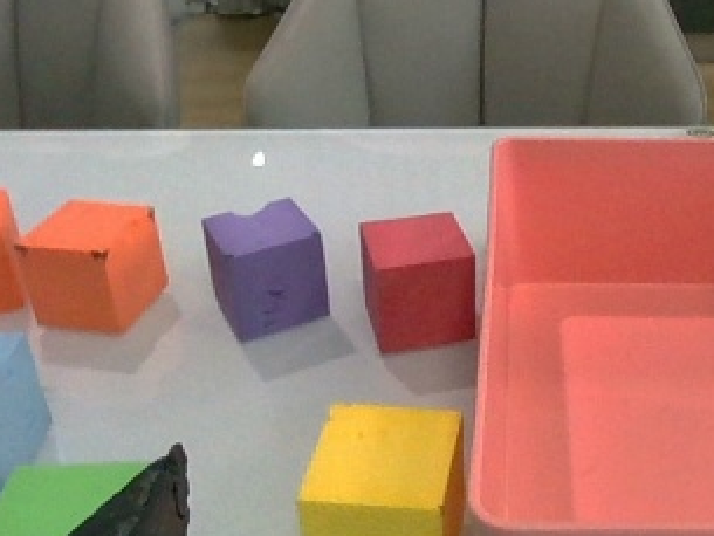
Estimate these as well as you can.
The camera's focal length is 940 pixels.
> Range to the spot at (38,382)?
Around 0.523 metres
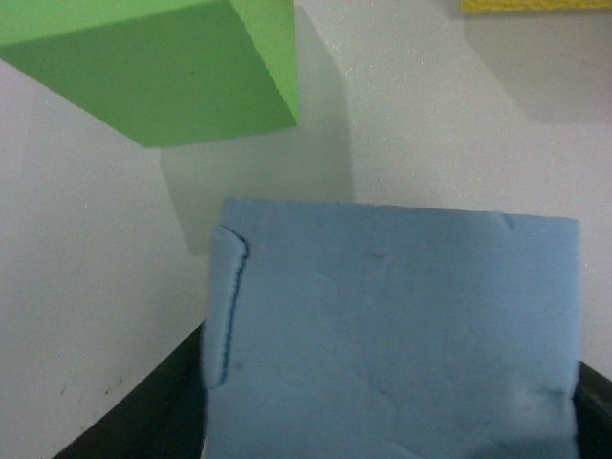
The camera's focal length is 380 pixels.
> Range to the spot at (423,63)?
Around 0.147 metres
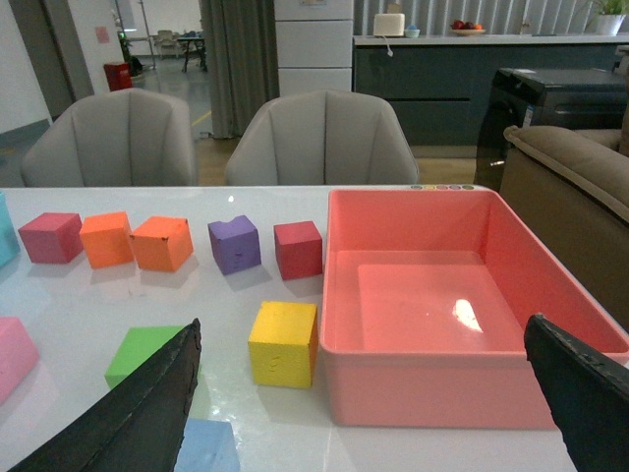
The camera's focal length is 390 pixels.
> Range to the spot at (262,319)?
Around 0.399 metres
